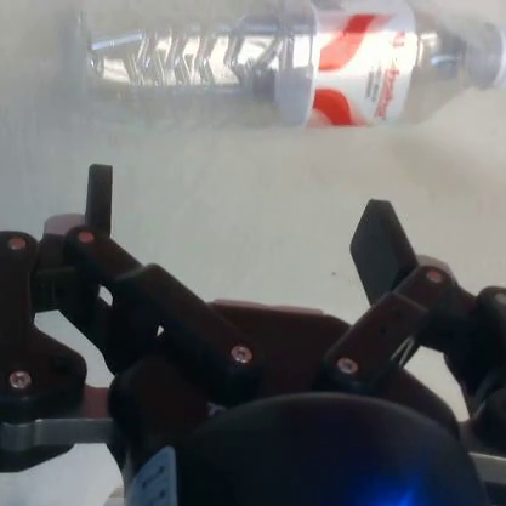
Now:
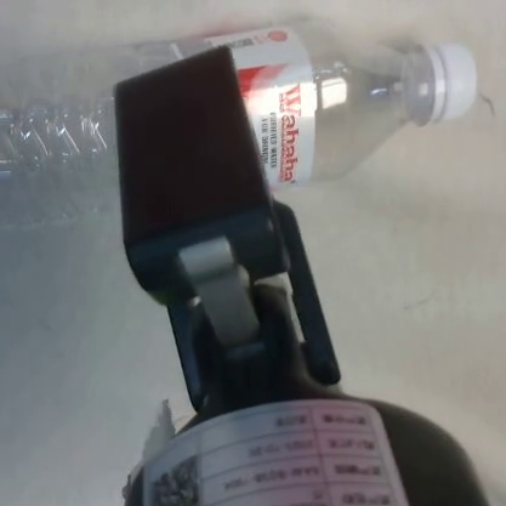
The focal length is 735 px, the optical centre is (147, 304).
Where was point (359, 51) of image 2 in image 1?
[444, 21]
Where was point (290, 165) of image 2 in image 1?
[386, 102]
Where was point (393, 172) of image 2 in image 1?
[441, 141]
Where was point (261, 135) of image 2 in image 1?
[369, 70]
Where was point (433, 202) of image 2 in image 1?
[468, 173]
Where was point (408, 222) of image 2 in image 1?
[445, 189]
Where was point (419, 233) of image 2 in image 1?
[452, 201]
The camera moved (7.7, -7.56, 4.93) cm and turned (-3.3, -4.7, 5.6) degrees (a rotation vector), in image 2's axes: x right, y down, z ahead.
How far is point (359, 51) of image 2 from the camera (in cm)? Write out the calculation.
In image 1: (444, 21)
Lens distortion: small
Corrected for the turn = (444, 21) rotated by (3.3, 4.7, -5.6) degrees = (492, -73)
Disparity in x = 492 − 359 = 133 px
Pixels from centre = 492 − 147 = 345 px
Depth = (focal length × move right − pixels from centre × move ahead) ÷ disparity = (735 × 7.7 − 345 × 4.93) ÷ 133 = (5659.5 − 1700.85) ÷ 133 = 3958.65 ÷ 133 = 29.8 cm
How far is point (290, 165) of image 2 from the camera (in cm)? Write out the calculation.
In image 1: (386, 102)
Lens distortion: small
Corrected for the turn = (386, 102) rotated by (3.3, 4.7, -5.6) degrees = (436, 22)
Disparity in x = 436 − 290 = 146 px
Pixels from centre = 436 − 147 = 289 px
Depth = (focal length × move right − pixels from centre × move ahead) ÷ disparity = (735 × 7.7 − 289 × 4.93) ÷ 146 = (5659.5 − 1424.77) ÷ 146 = 4234.73 ÷ 146 = 29.0 cm
